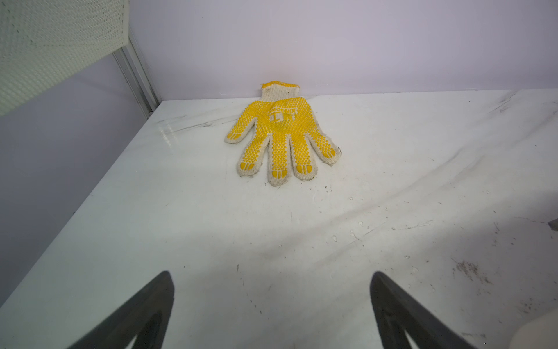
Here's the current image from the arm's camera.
**Question:** So is the yellow dotted glove @ x=284, y=133 left of the fingers, or right of them? Use a full sentence.
**Answer:** To grasp the yellow dotted glove @ x=284, y=133, the jaws have to slide right.

**Question:** If we only count the gripper's forward direction, how far is the yellow dotted glove @ x=284, y=133 from the fingertips? Use a full sentence.
**Answer:** The gripper's remaining advance to be level with the yellow dotted glove @ x=284, y=133 is 23.0 centimetres.

**Question:** What's the end-effector-frame vertical offset between the gripper's line and the yellow dotted glove @ x=284, y=133? Use a full sentence.
**Answer:** In the gripper frame, the vertical correction needed to align with the yellow dotted glove @ x=284, y=133 is 0.3 centimetres up.

